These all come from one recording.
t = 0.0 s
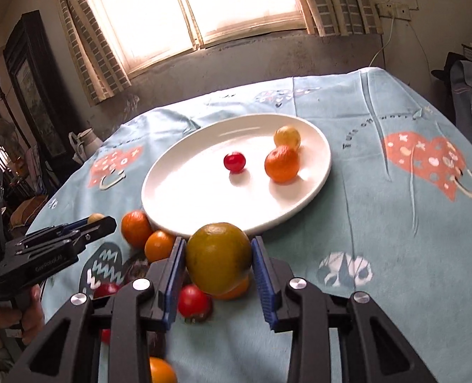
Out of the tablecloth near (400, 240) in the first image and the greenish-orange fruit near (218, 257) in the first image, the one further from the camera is the tablecloth.
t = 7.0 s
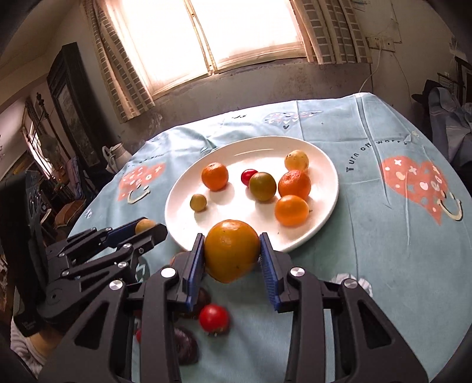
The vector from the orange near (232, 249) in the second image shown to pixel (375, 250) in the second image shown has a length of 6.1 inches.
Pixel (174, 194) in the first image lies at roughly 11.8 inches from the camera.
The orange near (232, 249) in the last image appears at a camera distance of 3.9 inches.
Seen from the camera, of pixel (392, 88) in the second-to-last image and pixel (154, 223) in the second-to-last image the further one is pixel (392, 88) in the second-to-last image.
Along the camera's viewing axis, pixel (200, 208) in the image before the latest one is 10.5 inches out.
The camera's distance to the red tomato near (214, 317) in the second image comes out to 5.5 inches.
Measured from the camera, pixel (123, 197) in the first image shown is 13.4 inches away.
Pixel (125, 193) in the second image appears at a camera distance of 15.9 inches.
